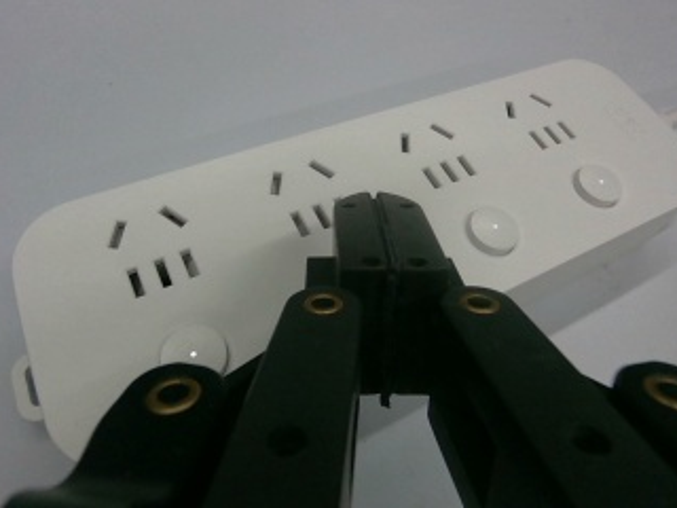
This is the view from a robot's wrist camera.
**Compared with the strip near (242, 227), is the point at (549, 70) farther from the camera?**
Yep.

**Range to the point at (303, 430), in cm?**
I'd say 5.3 centimeters.

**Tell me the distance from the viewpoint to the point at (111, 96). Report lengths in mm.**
It's 175 millimeters away.

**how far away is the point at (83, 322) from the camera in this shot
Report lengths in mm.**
Roughly 101 millimeters.

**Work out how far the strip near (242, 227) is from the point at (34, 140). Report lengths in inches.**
Approximately 3.9 inches.

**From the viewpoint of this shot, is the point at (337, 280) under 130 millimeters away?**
Yep.

